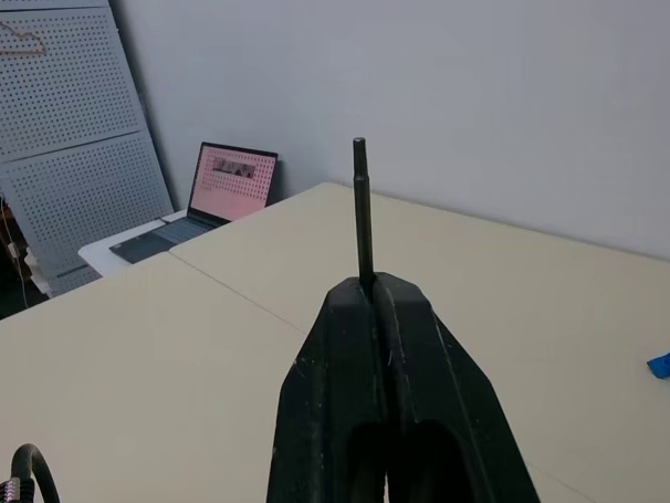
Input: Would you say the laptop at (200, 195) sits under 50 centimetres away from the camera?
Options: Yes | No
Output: No
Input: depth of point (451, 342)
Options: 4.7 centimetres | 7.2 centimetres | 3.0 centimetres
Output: 7.2 centimetres
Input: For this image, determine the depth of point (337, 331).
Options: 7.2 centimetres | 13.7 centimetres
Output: 7.2 centimetres
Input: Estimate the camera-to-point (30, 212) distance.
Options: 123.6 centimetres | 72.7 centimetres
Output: 123.6 centimetres
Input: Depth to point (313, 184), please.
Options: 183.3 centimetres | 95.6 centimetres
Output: 95.6 centimetres
